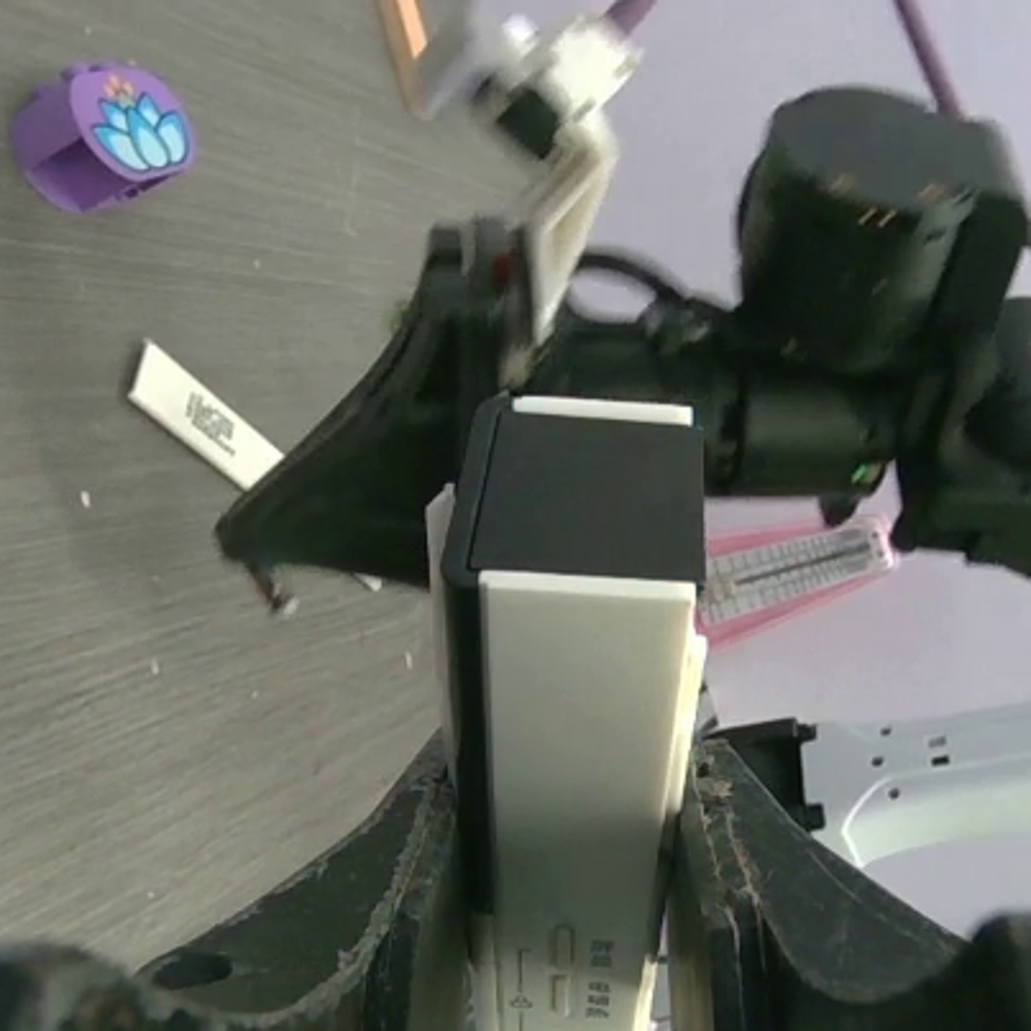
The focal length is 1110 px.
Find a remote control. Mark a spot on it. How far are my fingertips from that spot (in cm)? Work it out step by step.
Where the fingertips would meet: pixel (582, 753), depth ≈ 14.9 cm
Remote control: pixel (576, 643), depth ≈ 10.0 cm
Ahead = object depth - fingertip depth = 10.0 - 14.9 = -4.9 cm
Right of the fingertips ≈ 0.1 cm
Down from the fingertips ≈ -1.6 cm
Distance = √(ahead² + right² + down²) = √((-4.9)² + 0.1² + (-1.6)²) = 5.2 cm
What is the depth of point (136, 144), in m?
0.399
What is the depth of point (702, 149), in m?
0.827
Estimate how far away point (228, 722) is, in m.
0.414
